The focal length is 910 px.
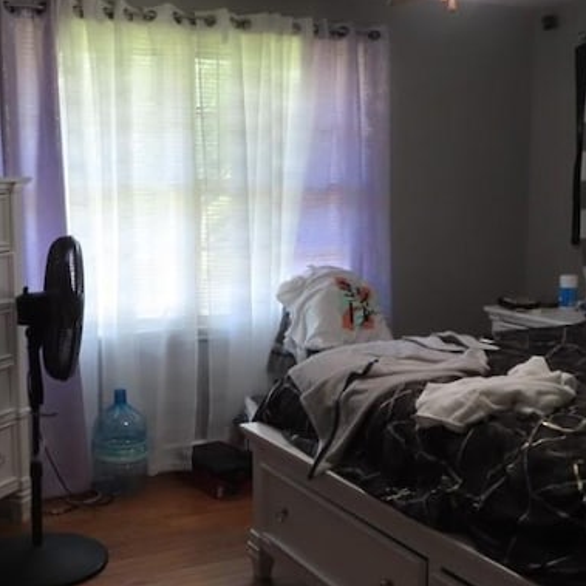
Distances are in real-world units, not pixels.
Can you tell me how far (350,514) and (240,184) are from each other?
1884 mm

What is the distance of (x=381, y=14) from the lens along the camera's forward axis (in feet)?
14.3

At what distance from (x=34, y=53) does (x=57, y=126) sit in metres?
0.29

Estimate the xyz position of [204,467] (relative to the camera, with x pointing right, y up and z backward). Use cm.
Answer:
(-38, -75, -383)

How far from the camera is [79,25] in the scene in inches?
142

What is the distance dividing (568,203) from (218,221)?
1868mm

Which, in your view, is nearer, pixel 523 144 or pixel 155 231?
pixel 155 231

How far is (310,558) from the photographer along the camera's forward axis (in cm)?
271

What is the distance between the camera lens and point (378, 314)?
4.08 metres

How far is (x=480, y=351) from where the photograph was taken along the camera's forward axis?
283cm

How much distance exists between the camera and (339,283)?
398cm

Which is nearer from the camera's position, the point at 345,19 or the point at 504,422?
the point at 504,422

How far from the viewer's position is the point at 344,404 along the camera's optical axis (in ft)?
8.44

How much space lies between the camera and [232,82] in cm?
393

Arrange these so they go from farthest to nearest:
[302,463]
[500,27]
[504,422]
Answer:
[500,27] > [302,463] > [504,422]

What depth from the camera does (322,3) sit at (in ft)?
13.8

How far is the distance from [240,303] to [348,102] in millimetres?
1064

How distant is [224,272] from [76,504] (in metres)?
1.18

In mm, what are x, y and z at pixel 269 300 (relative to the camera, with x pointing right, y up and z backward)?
(-108, -36, -4157)

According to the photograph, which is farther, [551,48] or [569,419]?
[551,48]

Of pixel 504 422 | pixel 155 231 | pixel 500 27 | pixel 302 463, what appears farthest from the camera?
pixel 500 27

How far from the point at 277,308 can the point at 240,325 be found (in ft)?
0.68

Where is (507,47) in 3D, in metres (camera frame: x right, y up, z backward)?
(1.10, 1.26, -4.74)
